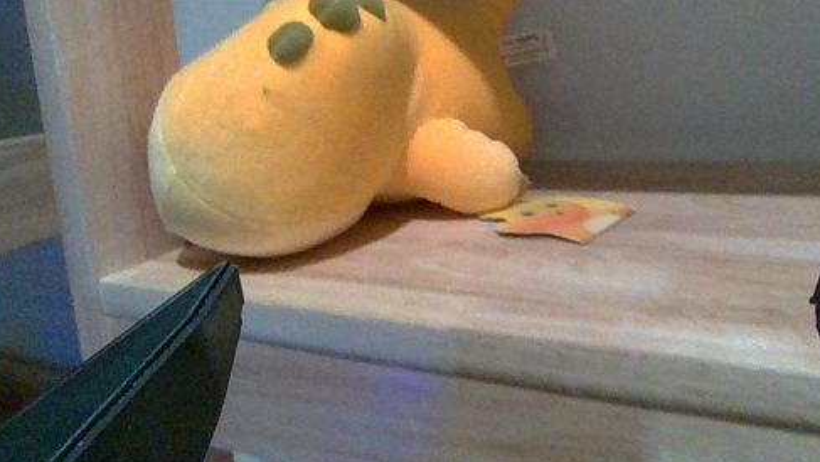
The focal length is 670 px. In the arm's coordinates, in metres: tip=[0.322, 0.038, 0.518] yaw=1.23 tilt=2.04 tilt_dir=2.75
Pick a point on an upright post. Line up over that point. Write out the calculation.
Upright post: pixel (91, 16)
Where the gripper would land: below the image
Gap right in the image ≈ -0.171 m
Gap up in the image ≈ 0.205 m
Image right, in the arm's axes = (cos(yaw), sin(yaw)) = (cos(1.23), sin(1.23)) = (0.334, 0.942)
Image up, in the arm's axes = (-sin(yaw), cos(yaw)) = (-0.942, 0.334)
Move = gap right × image right + gap up × image up = -0.171 × (0.334, 0.942) + 0.205 × (-0.942, 0.334) = (-0.250, -0.093) m
Target = tip + move = (0.322, 0.038) + (-0.250, -0.093) = (0.072, -0.055) m
Length of the move = √((-0.250)² + (-0.093)²) = 0.267 m
Lined up before the move (within 0.02 m)? 0.267 ≥ 0.02, so no
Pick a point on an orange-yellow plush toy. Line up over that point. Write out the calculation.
Orange-yellow plush toy: pixel (329, 125)
Where the gripper would land: below the image
Gap right in the image ≈ -0.065 m
Gap up in the image ≈ 0.184 m
Image right, in the arm's axes = (cos(yaw), sin(yaw)) = (cos(1.23), sin(1.23)) = (0.334, 0.942)
Image up, in the arm's axes = (-sin(yaw), cos(yaw)) = (-0.942, 0.334)
Move = gap right × image right + gap up × image up = -0.065 × (0.334, 0.942) + 0.184 × (-0.942, 0.334) = (-0.195, 0.000) m
Target = tip + move = (0.322, 0.038) + (-0.195, 0.000) = (0.127, 0.038) m
Length of the move = √((-0.195)² + 0.000²) = 0.195 m
Lined up before the move (within 0.02 m)? 0.195 ≥ 0.02, so no
